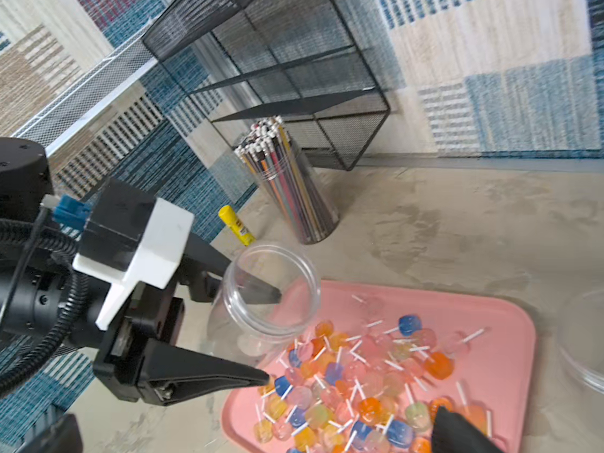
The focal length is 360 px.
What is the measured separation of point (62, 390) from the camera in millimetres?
709

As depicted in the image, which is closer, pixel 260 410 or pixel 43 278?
pixel 43 278

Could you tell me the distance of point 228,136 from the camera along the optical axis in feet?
2.744

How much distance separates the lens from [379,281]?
481 millimetres

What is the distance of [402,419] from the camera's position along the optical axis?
34.7cm

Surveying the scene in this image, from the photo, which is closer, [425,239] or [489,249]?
[489,249]

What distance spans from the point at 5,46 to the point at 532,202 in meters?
0.835

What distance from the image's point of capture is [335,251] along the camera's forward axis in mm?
564

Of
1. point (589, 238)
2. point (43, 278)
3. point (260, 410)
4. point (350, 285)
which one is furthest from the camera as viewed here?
point (350, 285)

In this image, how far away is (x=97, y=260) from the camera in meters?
0.156

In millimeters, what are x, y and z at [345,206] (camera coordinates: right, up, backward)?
(70, 31, -630)

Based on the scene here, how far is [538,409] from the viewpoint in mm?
312

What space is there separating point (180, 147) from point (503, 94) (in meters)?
0.612

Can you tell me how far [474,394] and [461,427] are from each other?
285mm

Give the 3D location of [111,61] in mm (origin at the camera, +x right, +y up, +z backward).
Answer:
(-371, 298, -665)

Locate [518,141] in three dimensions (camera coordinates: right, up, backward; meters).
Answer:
(0.283, 0.104, -0.522)

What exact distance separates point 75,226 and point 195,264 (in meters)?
0.096

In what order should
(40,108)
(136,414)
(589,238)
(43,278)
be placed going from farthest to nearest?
(40,108) → (136,414) → (589,238) → (43,278)

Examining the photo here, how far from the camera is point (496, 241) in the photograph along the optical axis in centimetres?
43.8

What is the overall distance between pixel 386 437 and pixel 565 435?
0.132 metres

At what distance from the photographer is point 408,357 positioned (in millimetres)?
386

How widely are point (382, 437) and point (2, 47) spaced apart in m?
0.795

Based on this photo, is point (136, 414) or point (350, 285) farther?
point (136, 414)
